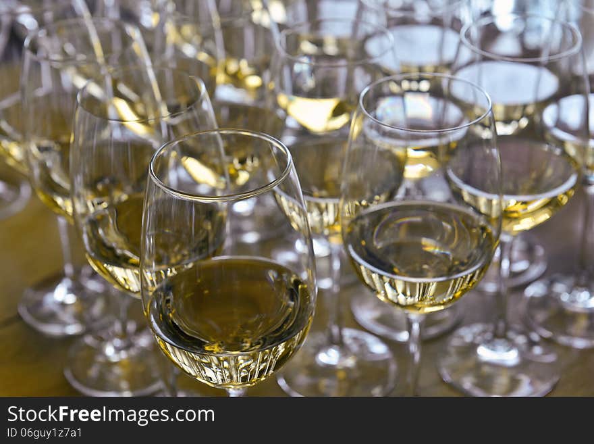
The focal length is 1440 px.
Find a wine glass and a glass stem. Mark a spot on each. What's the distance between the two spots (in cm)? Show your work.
Wine glass: pixel (528, 184), depth ~ 74.5 cm
Glass stem: pixel (335, 299), depth ~ 80.2 cm
Offset in the image plane ~ 11.6 cm
Depth offset = 80.2 - 74.5 = 5.7 cm
Total distance = sqrt(offset in the image plane**2 + depth offset**2) = sqrt(11.6**2 + 5.7**2) = 12.9 cm
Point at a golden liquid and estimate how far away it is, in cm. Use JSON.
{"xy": [230, 319], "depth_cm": 65.4}
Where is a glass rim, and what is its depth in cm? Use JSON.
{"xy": [223, 196], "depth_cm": 60.6}
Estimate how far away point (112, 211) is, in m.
0.713
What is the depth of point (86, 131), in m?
0.699
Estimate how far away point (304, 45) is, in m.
0.808
